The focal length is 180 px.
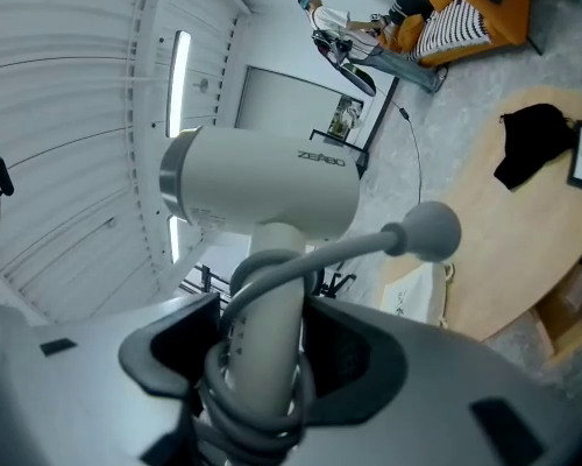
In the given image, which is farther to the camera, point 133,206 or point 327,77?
point 327,77

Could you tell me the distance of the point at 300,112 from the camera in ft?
9.163

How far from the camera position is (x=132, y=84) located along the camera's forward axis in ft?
3.087

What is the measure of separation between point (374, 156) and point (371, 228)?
1.305 m

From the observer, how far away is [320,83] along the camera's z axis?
239.8cm

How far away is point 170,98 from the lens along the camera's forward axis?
48.52 inches

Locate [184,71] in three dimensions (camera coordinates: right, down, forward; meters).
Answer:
(-1.071, -1.687, 1.175)

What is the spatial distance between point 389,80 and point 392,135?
1119 millimetres

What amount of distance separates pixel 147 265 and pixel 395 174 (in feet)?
13.275

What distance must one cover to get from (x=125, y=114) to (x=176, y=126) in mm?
594

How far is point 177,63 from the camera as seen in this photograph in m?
1.032

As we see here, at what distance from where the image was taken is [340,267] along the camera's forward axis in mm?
2392

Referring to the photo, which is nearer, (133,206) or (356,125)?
(133,206)

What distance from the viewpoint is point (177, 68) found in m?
1.071

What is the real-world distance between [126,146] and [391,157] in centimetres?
314.8

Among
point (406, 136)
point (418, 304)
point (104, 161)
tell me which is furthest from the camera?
point (406, 136)

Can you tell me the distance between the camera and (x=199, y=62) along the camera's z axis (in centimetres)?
162.9

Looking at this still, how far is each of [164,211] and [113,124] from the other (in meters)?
1.736

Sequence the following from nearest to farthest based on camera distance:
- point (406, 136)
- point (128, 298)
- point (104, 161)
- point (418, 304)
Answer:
point (418, 304)
point (104, 161)
point (406, 136)
point (128, 298)

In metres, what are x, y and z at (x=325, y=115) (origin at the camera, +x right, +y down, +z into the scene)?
(0.674, -2.065, 2.749)

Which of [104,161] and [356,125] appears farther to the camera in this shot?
[356,125]

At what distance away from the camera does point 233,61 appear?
2179mm

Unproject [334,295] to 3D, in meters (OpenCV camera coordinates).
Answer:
(0.499, 0.705, 1.968)
